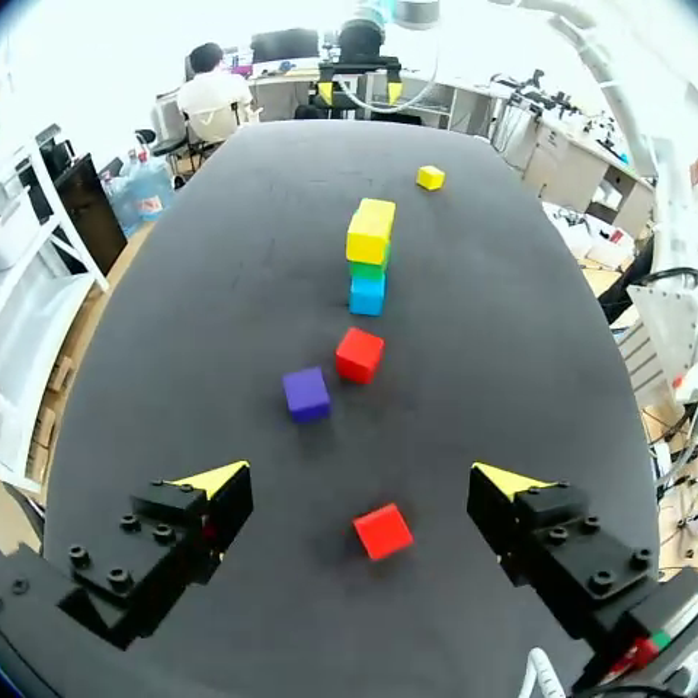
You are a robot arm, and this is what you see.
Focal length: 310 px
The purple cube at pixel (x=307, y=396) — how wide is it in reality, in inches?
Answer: 1.2
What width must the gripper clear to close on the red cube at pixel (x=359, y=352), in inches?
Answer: 1.4
